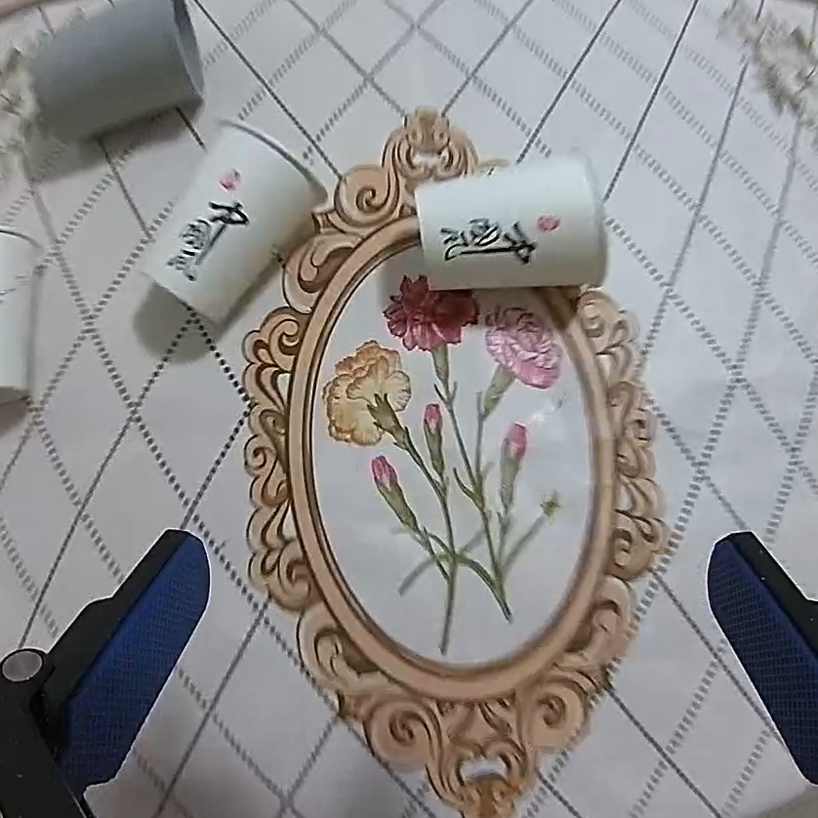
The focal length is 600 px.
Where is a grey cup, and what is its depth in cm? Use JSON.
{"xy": [122, 64], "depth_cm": 28.5}
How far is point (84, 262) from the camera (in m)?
0.317
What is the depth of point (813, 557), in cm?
30.5
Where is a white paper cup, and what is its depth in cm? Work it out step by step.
Position in the image: (523, 223)
Edge pixels: (421, 239), (603, 217)
Apparent size = √((603 − 421)² + (239 − 217)²) = 183 px
Physical size ≈ 8.8 cm
Distance = focal length × physical size / apparent size = 600 × 8.8 / 183 = 28.9 cm
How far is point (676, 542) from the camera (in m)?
0.302
